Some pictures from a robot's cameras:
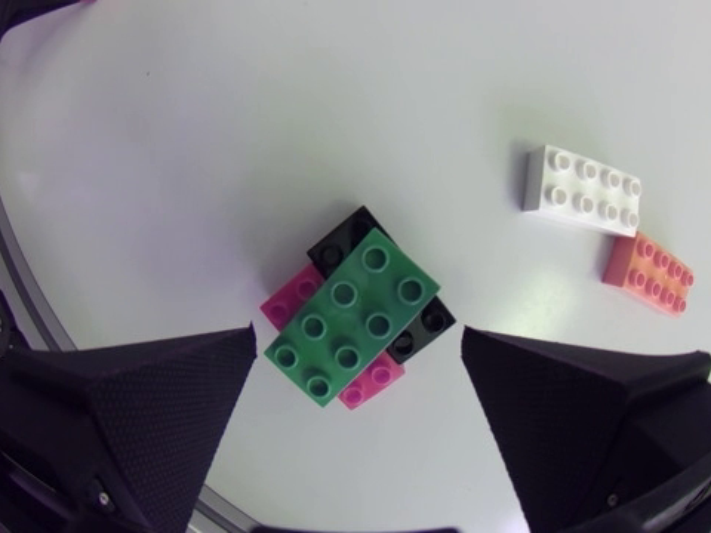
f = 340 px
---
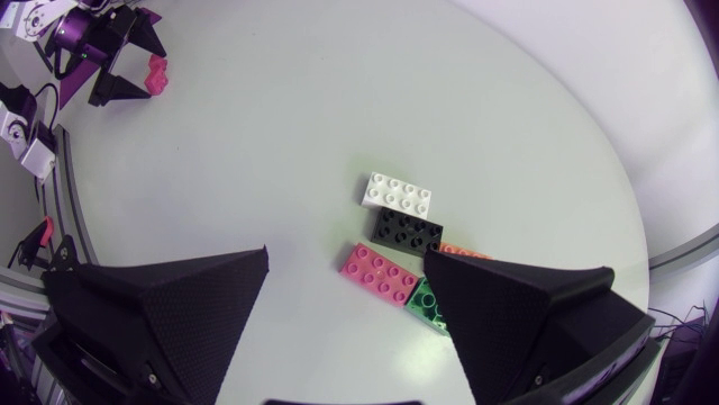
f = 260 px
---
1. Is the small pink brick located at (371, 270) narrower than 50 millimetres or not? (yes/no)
Yes.
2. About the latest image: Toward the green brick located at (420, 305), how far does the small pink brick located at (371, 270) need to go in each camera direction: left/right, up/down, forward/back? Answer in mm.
44 millimetres right, 33 millimetres down, 8 millimetres back.
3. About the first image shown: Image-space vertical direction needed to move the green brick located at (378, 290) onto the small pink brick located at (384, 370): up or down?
Down.
